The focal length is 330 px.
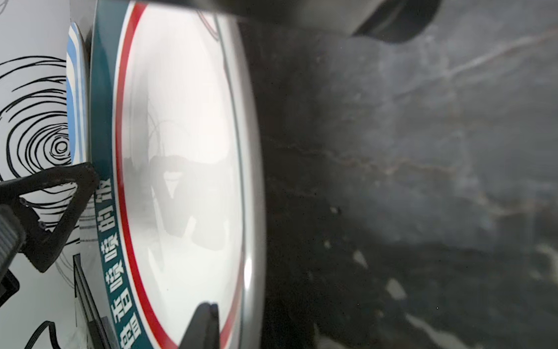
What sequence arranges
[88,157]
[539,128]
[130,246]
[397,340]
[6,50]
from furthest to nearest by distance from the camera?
1. [6,50]
2. [88,157]
3. [130,246]
4. [397,340]
5. [539,128]

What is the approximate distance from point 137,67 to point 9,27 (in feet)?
1.690

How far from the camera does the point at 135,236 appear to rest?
0.194 metres

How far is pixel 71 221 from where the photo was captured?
8.47 inches

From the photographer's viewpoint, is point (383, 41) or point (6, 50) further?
point (6, 50)

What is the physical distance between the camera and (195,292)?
5.34 inches

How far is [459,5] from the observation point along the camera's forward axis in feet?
0.186

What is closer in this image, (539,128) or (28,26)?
(539,128)

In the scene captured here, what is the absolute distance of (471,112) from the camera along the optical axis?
5.8 centimetres

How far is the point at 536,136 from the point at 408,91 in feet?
0.067

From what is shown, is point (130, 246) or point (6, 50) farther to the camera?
point (6, 50)

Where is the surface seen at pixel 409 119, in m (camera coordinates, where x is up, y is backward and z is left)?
(0.010, -0.066, -0.024)

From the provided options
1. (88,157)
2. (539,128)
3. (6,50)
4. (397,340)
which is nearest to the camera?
(539,128)

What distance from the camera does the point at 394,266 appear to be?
0.073 meters

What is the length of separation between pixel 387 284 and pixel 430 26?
0.159ft

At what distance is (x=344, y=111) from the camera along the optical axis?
78mm

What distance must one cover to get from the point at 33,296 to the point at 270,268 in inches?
25.16

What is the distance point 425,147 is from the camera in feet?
0.213

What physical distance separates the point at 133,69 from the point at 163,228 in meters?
0.080

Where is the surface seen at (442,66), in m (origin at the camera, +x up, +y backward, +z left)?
(0.018, -0.060, -0.028)

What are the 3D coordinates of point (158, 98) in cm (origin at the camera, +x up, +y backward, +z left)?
(3.3, -14.5, 5.6)

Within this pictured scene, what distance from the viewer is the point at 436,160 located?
64 mm
